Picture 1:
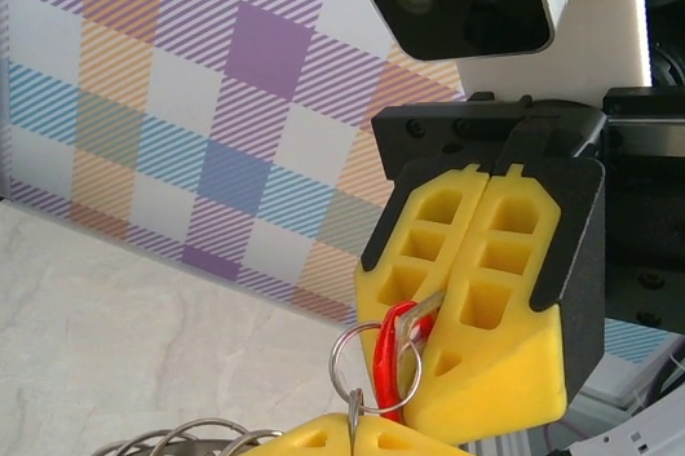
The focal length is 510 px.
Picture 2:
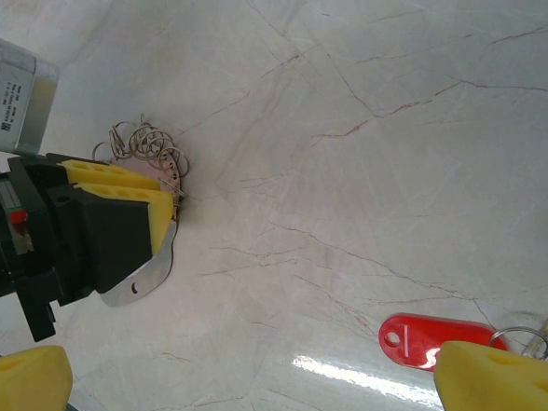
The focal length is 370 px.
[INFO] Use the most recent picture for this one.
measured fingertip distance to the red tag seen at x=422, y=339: 97 mm
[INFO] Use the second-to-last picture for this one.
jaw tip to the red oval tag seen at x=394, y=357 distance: 19 mm
